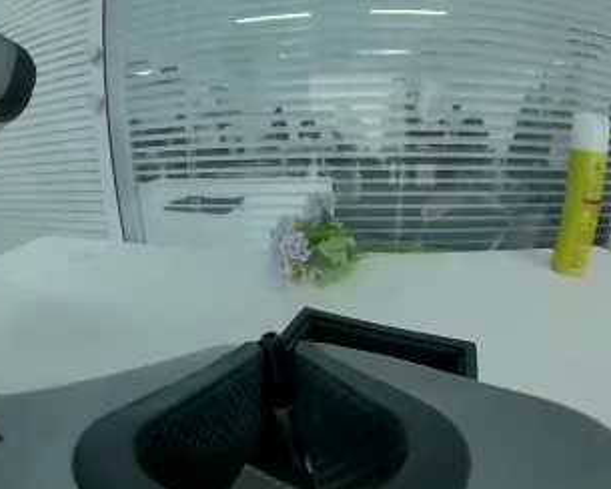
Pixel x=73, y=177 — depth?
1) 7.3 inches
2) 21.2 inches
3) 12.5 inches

2

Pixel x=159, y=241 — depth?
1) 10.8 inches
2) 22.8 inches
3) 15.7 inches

2

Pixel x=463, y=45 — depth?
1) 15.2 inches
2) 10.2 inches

1

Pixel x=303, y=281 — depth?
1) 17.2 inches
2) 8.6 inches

1

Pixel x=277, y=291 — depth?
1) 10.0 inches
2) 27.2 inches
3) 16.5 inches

3

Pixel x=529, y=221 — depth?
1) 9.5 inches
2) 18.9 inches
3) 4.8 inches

2

